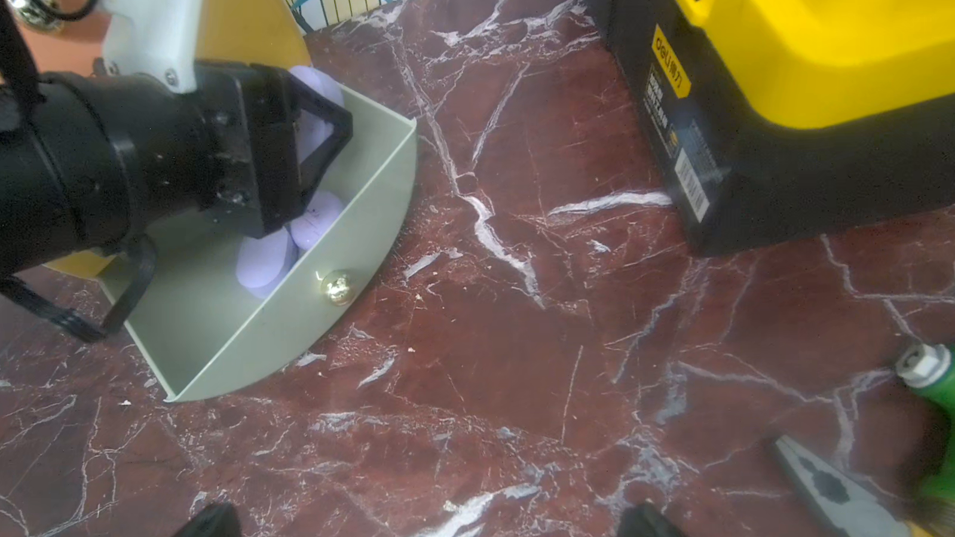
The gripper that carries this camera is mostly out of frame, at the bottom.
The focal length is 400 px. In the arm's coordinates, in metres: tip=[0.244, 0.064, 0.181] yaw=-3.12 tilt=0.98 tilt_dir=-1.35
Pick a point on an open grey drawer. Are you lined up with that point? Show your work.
Open grey drawer: pixel (258, 338)
Spot straight below the gripper: (504, 524)
Error right in the image ≈ -0.135 m
Error up in the image ≈ 0.094 m
Image right, in the arm's axes = (cos(yaw), sin(yaw)) = (cos(-3.12), sin(-3.12)) = (-1.000, -0.022)
Image up, in the arm's axes = (-sin(yaw), cos(yaw)) = (0.022, -1.000)
Move = error right * image right + error up * image up = -0.135 * (-1.000, -0.022) + 0.094 * (0.022, -1.000) = (0.137, -0.091) m
Target = tip + move = (0.244, 0.064) + (0.137, -0.091) = (0.381, -0.027) m
Distance to move = sqrt(0.137^2 + (-0.091)^2) = 0.164 m
Lined up (within 0.02 m)? 0.164 >= 0.02, so no
